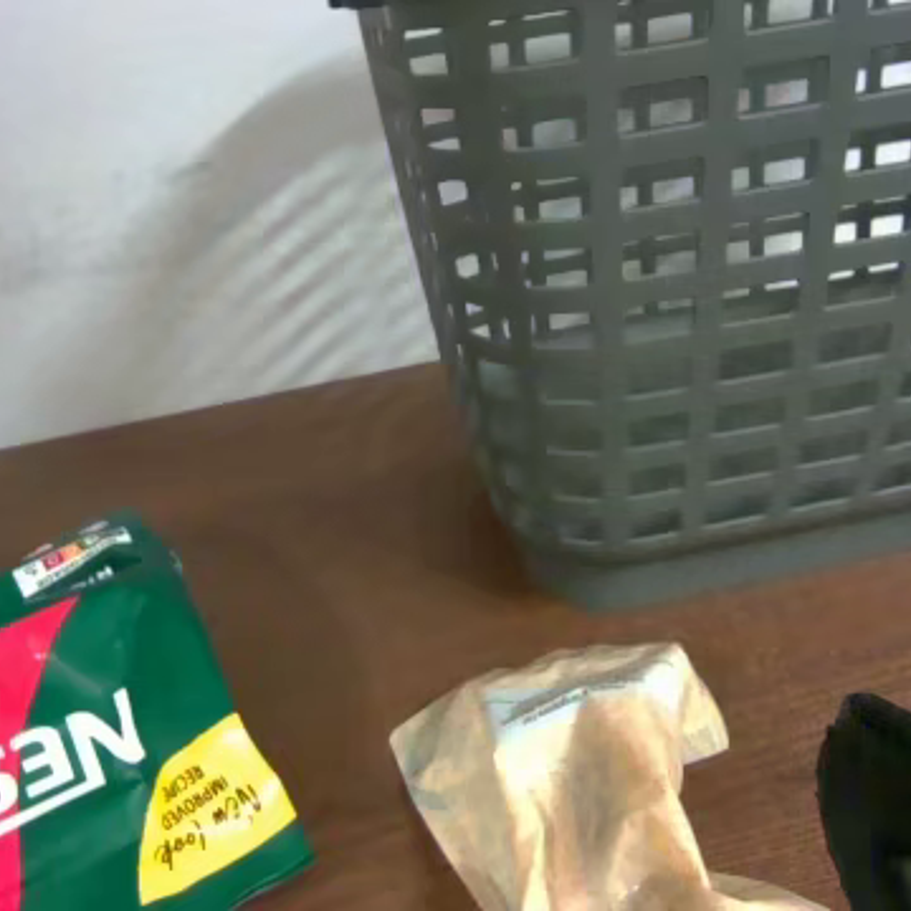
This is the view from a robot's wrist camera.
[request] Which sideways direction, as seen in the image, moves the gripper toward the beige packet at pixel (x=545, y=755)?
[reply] right
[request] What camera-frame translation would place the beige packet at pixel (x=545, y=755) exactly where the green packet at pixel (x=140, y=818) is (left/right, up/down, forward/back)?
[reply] left 0.128 m, down 0.026 m and forward 0.015 m
